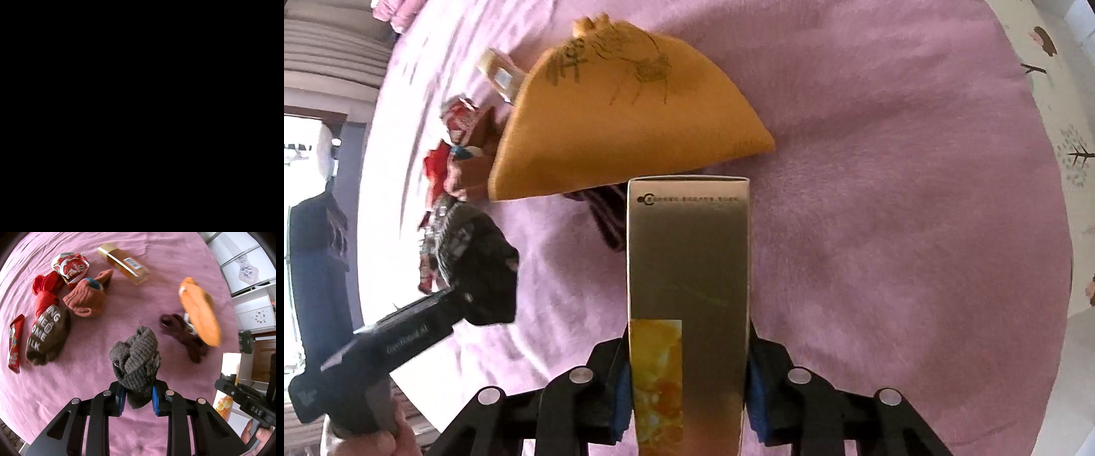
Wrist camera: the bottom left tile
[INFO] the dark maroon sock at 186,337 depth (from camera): 0.147 m
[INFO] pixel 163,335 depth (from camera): 0.164 m
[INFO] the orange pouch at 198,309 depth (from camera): 0.116 m
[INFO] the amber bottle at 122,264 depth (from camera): 0.131 m
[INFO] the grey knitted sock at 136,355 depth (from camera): 0.081 m
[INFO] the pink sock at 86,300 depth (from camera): 0.107 m
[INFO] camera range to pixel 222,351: 0.203 m
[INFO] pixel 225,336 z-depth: 0.210 m
